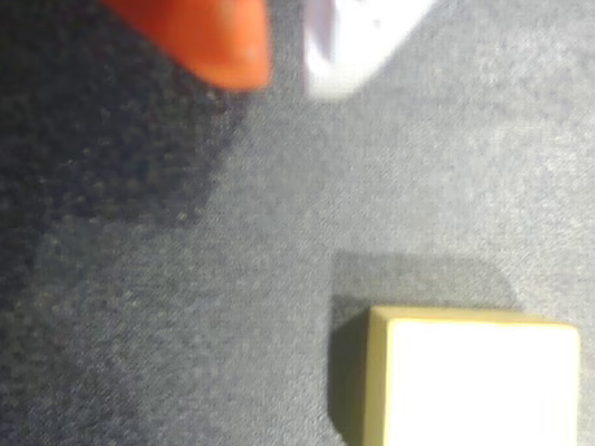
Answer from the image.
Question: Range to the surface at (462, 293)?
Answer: In this image, the depth of the surface at (462, 293) is roughly 124 mm.

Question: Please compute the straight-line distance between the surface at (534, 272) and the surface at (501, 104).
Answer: The distance separating the surface at (534, 272) and the surface at (501, 104) is roughly 26 mm.

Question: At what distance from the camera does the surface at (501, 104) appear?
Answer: Looking through the camera, the surface at (501, 104) is about 123 mm away.

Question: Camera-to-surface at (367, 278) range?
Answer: The z-distance from the camera to the surface at (367, 278) is 123 mm.

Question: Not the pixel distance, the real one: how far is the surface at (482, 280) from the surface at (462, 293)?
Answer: The straight-line distance between the surface at (482, 280) and the surface at (462, 293) is 4 mm.

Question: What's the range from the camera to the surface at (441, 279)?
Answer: The surface at (441, 279) lies at roughly 124 mm from the camera.

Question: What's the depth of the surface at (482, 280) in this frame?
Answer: The z-distance from the camera to the surface at (482, 280) is 125 mm.

